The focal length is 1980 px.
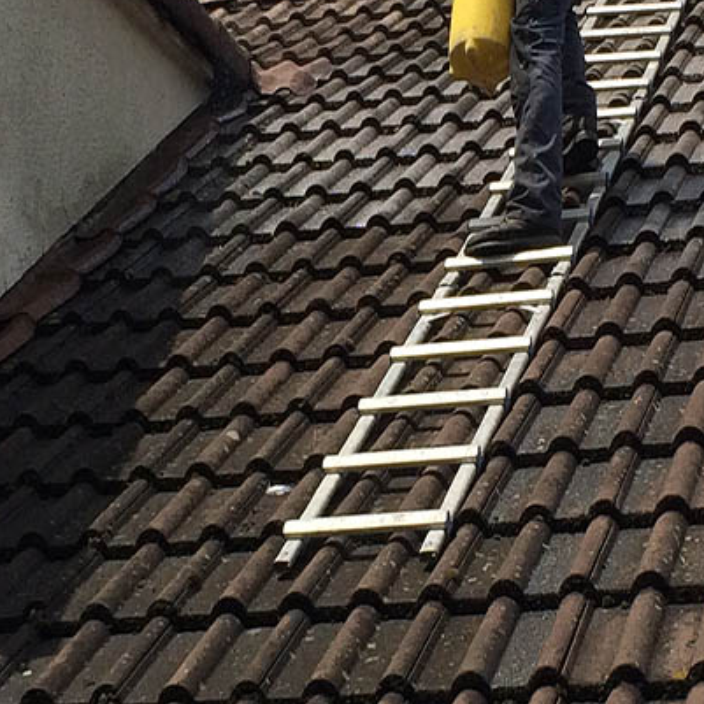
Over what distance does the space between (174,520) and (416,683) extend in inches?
44.3

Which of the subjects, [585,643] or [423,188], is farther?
[423,188]

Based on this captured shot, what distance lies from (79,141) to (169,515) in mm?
2744

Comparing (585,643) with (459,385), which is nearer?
(585,643)

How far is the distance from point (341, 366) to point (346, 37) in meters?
3.72

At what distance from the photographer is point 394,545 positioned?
4.67 metres

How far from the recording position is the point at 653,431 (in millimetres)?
4842

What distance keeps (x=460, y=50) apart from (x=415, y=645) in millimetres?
2731

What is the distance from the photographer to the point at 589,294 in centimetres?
573

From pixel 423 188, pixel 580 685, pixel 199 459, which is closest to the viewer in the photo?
pixel 580 685

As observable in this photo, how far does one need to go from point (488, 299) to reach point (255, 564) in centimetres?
135

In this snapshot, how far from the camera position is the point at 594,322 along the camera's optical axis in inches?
218

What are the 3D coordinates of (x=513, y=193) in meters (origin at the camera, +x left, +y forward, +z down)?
(-0.50, 6.12, -0.49)

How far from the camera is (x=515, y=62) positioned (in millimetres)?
6429

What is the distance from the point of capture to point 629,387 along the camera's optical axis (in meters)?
5.09

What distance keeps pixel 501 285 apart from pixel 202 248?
1.31 metres

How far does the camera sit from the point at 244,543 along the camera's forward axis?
488 centimetres

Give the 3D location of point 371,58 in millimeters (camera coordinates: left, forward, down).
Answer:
(-84, 8663, -1291)

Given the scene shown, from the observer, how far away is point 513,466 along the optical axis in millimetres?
4889

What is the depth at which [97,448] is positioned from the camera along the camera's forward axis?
561 centimetres

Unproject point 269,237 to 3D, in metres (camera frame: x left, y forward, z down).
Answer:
(0.28, 6.78, -0.39)

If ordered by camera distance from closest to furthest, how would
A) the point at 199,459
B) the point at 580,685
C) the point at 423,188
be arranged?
the point at 580,685, the point at 199,459, the point at 423,188

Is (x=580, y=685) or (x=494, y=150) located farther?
(x=494, y=150)
